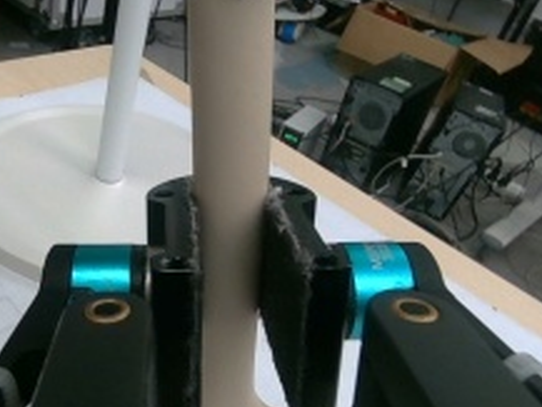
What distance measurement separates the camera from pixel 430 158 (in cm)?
168.8

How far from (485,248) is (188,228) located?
1781 millimetres

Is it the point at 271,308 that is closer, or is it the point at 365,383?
the point at 365,383

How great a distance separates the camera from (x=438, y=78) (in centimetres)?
178.1

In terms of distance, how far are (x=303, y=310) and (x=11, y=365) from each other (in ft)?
0.135

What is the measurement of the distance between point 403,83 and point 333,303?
5.423 feet

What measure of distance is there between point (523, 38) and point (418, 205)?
139.3 cm

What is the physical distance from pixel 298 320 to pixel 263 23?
1.84 inches

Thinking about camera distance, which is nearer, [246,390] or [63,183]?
[246,390]

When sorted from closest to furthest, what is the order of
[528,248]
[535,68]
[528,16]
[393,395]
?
[393,395], [528,248], [535,68], [528,16]

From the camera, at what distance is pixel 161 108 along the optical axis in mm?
504

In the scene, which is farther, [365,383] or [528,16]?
[528,16]

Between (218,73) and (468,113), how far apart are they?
1.649m

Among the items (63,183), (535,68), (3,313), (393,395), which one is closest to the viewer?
(393,395)

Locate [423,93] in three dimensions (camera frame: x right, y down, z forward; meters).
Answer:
(0.434, -0.323, 1.699)

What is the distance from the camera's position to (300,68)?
2585 mm

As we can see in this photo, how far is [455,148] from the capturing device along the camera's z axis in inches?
65.37

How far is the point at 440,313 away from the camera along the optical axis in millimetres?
71

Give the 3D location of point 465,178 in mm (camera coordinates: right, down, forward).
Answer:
(550, -72, 1699)

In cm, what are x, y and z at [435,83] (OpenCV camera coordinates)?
(48.6, -36.3, 176.1)

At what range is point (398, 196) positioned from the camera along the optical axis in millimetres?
1778

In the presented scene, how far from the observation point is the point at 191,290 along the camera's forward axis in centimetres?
7.8

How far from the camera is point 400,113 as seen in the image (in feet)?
5.320
